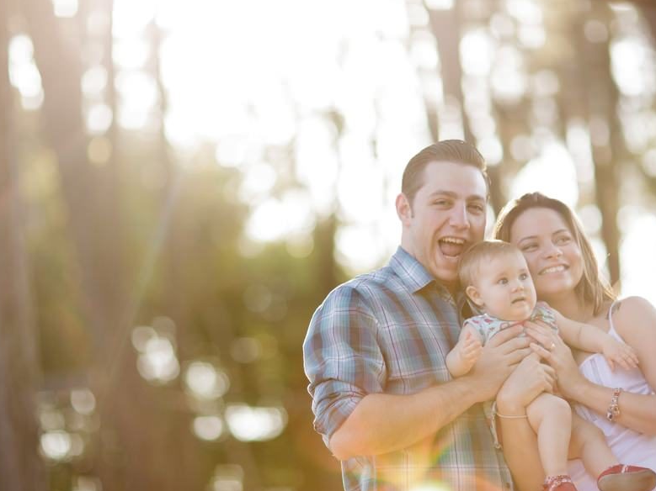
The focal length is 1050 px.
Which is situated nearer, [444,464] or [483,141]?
[444,464]

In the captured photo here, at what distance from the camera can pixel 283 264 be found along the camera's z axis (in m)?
27.4

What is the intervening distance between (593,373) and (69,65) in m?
10.8

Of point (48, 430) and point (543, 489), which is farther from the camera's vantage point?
point (48, 430)

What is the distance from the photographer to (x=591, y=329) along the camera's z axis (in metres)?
3.77

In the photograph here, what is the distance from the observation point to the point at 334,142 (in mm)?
20259

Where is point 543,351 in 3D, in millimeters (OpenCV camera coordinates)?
(760, 373, 3699)

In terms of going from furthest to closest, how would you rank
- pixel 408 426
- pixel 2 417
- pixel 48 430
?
pixel 48 430 → pixel 2 417 → pixel 408 426

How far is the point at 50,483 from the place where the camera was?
70.3ft

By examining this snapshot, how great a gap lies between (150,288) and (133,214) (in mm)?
3705

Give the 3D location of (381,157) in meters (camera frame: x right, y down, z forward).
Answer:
(1.00, -1.63, 19.50)

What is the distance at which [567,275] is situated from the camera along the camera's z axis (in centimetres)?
393

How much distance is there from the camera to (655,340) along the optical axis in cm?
361

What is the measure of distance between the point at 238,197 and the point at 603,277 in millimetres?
23166

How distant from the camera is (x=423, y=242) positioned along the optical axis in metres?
4.01

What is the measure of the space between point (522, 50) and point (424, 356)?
58.6 feet

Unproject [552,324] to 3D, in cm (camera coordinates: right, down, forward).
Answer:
(82, 29, 385)

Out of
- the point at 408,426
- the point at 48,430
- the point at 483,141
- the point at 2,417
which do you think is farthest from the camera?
the point at 48,430

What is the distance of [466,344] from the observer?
11.9ft

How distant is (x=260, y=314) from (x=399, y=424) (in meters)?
24.0

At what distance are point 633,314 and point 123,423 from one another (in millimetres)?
10447

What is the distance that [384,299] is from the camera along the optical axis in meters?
3.83
